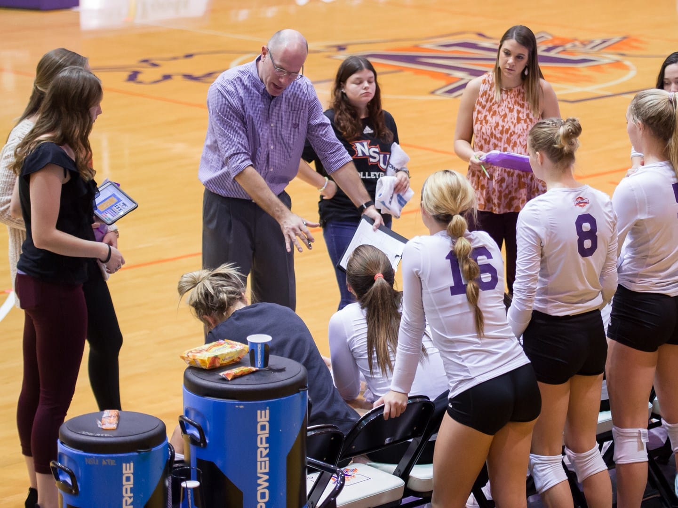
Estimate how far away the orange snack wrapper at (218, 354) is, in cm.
621.9
